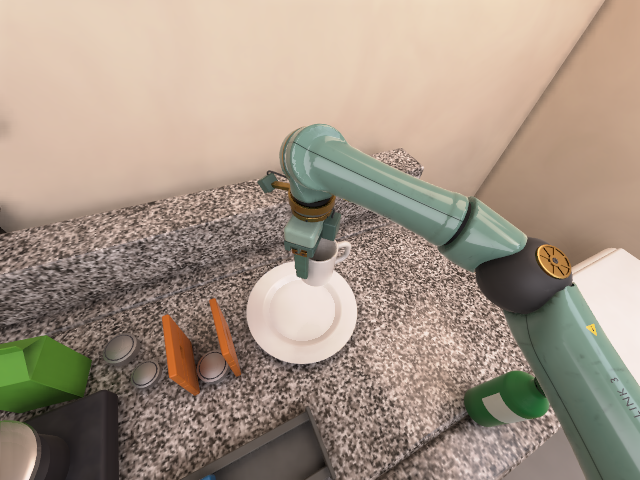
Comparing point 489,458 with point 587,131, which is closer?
point 489,458

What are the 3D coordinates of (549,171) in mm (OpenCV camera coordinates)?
(1030, -307, 1207)

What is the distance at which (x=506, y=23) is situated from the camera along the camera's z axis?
81.1cm

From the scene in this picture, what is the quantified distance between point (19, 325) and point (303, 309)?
607 mm

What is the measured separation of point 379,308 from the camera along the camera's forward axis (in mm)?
666

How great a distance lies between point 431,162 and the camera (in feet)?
3.794

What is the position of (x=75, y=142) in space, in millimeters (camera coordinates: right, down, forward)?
(-507, -202, 557)

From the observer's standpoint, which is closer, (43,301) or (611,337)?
(43,301)

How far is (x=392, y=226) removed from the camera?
853 millimetres

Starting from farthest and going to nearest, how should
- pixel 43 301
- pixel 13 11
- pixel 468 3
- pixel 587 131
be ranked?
pixel 587 131 → pixel 468 3 → pixel 43 301 → pixel 13 11

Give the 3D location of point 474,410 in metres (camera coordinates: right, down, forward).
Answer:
(0.293, 0.324, 0.511)

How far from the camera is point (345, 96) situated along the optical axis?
0.752 meters

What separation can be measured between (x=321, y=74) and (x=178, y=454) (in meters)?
0.851

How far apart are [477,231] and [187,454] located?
22.64 inches

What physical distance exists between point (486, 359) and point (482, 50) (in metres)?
0.907

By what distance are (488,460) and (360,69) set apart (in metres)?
0.904

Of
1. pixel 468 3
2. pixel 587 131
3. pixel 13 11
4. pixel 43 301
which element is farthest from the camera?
pixel 587 131

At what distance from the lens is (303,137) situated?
30.7 cm

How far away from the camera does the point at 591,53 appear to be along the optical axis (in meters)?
0.983

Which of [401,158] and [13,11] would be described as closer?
[13,11]

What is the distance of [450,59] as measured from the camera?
0.816m

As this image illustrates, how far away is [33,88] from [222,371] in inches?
24.20

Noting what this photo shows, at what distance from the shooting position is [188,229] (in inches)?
23.42
